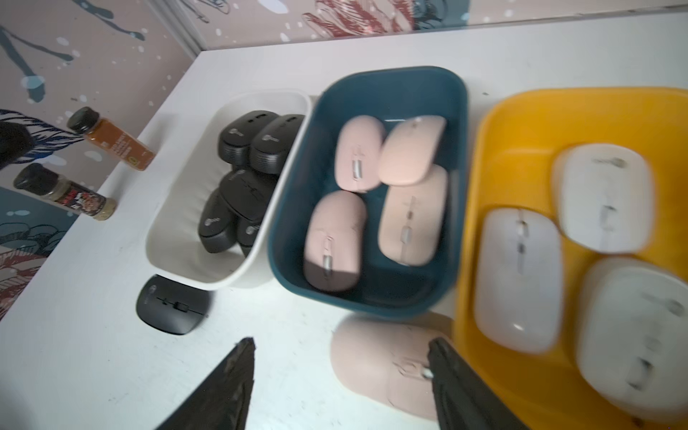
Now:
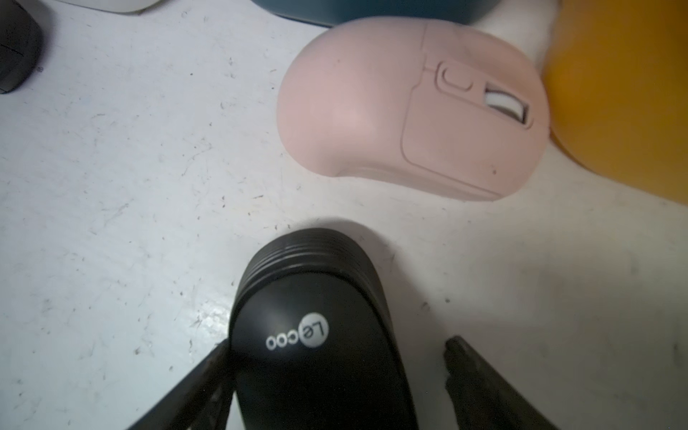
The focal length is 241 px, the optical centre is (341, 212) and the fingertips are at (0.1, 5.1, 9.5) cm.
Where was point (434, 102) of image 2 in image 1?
[400, 380]
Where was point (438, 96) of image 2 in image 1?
[401, 377]
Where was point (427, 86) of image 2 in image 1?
[396, 372]
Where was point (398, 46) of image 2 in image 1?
[382, 349]
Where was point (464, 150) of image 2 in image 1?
[415, 399]
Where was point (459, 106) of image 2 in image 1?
[411, 380]
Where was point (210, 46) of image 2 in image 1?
[293, 305]
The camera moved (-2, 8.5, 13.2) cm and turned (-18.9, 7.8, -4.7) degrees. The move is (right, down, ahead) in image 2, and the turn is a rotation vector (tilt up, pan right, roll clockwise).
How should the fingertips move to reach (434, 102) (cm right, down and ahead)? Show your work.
In image 1: (400, 380)
Lens distortion: small, but non-square pixels can throw off triangulation
Estimated depth ~ 7.6 cm
Right of the camera ~ 2.9 cm
Down from the camera ~ -3.2 cm
Offset = (right, down, depth) - fingertips = (2.9, -3.2, 7.6) - (0.1, 5.1, 9.5) = (2.8, -8.3, -1.9) cm
Would closing now pinch that exact spot? no
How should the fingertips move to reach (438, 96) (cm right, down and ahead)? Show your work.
In image 1: (401, 377)
Lens distortion: small, but non-square pixels can throw off triangulation
Estimated depth ~ 7.6 cm
Right of the camera ~ 3.1 cm
Down from the camera ~ -3.4 cm
Offset = (right, down, depth) - fingertips = (3.1, -3.4, 7.6) - (0.1, 5.1, 9.5) = (3.0, -8.5, -1.9) cm
Would closing now pinch that exact spot? no
